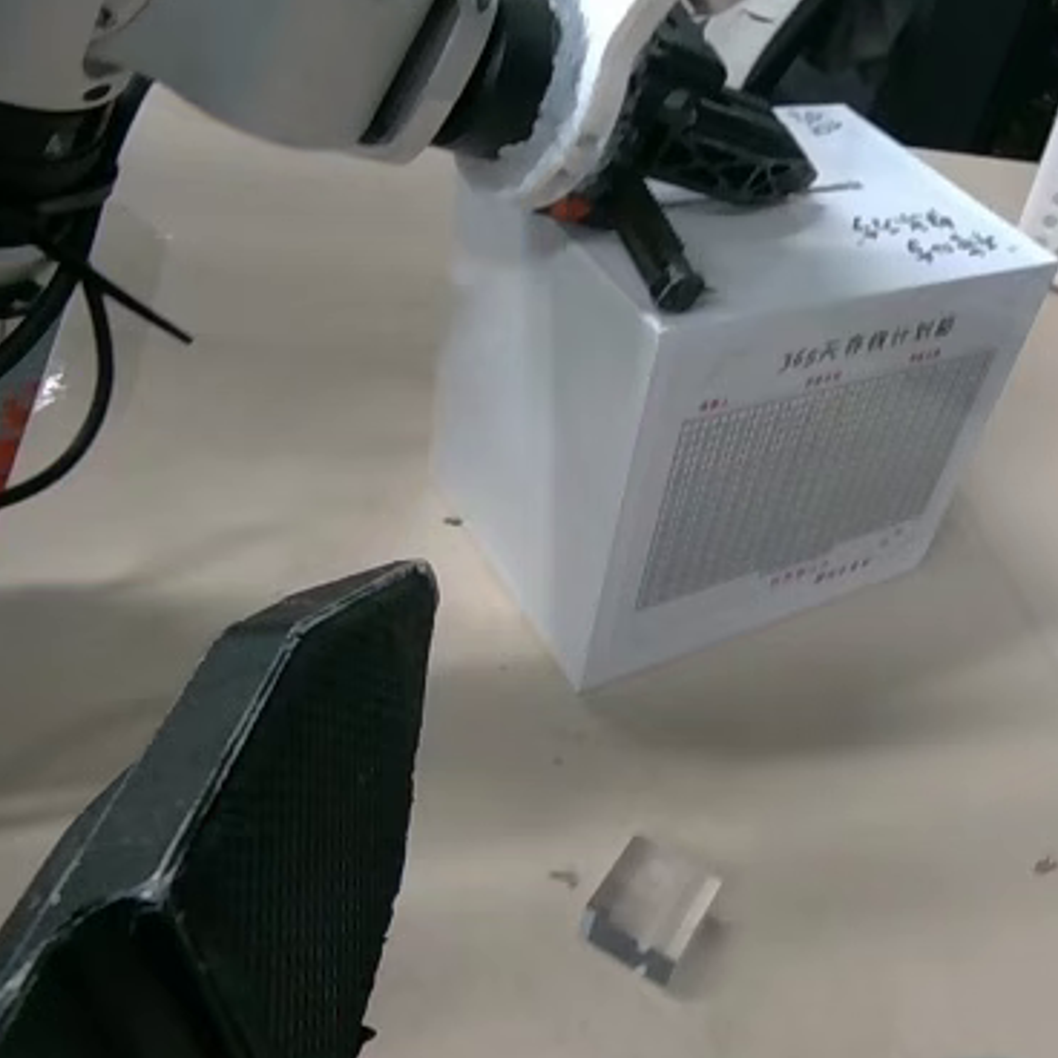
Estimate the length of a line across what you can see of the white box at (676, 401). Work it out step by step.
Real size ~ 22.8 cm
Endpoints: (436, 454), (1031, 323)
Apparent size = sqrt((1031 - 436)**2 + (454 - 323)**2) = 609 px
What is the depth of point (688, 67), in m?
0.310
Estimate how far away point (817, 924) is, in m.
0.336
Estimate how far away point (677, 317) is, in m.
0.312
